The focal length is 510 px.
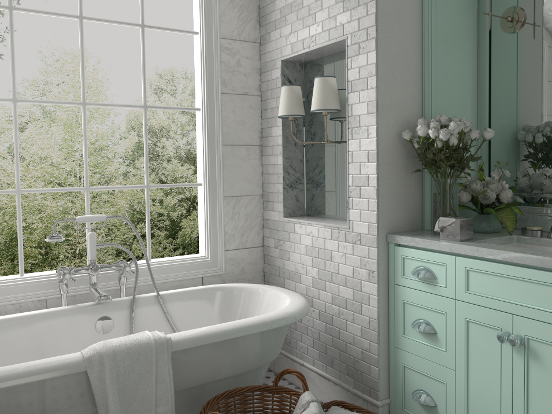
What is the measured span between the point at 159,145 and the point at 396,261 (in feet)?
21.4

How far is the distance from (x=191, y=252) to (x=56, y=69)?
366 centimetres

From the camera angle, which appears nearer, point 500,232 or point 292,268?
point 500,232

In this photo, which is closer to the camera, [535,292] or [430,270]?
[535,292]

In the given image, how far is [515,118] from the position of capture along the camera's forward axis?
2925mm

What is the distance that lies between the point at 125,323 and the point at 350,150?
165 cm

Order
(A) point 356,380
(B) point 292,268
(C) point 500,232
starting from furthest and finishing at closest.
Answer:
(B) point 292,268
(A) point 356,380
(C) point 500,232

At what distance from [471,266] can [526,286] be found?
27 centimetres

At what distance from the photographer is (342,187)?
331cm

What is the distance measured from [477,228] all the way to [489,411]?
3.08 feet

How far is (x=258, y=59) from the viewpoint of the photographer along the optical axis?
372 centimetres

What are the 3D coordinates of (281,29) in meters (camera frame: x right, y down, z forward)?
(0.04, -1.22, 3.48)

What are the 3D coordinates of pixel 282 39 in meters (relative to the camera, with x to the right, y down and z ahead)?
(0.04, -1.15, 3.47)

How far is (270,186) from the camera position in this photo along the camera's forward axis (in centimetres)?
371

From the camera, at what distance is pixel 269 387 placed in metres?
2.47

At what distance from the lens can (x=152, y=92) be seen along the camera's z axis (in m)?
8.48

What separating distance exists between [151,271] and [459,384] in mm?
1824

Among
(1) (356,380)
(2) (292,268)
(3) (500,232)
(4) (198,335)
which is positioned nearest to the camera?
(4) (198,335)

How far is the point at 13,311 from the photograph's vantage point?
2963 mm

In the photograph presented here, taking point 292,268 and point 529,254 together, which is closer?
point 529,254

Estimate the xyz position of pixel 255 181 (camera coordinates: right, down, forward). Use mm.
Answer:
(-153, -186, 3767)

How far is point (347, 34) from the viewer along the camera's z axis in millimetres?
2912

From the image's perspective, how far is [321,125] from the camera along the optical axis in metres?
3.46
